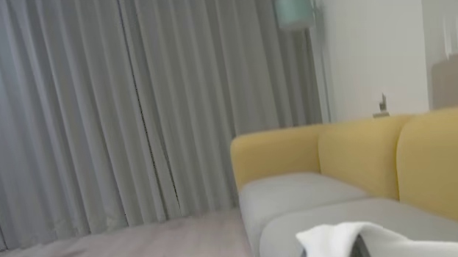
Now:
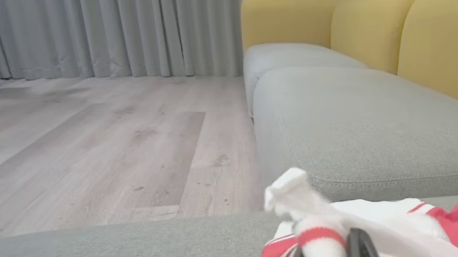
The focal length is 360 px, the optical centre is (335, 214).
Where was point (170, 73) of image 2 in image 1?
[166, 217]
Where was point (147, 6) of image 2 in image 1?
[139, 160]
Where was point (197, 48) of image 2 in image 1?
[190, 189]
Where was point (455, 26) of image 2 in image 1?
[456, 154]
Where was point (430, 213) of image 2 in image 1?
out of view
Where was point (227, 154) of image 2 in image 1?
out of view
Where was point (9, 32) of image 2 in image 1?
[5, 205]
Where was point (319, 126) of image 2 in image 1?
out of view
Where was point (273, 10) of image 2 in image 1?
[261, 147]
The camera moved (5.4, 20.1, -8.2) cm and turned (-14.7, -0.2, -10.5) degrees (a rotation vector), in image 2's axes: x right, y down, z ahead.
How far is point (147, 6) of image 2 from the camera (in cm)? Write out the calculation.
Same point in image 1: (139, 160)
Lens distortion: too large to triangulate
Depth by eye ≈ 291.8 cm
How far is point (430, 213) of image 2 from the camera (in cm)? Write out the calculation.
Same point in image 1: out of view, so can't triangulate
Depth by eye ≈ 32.7 cm
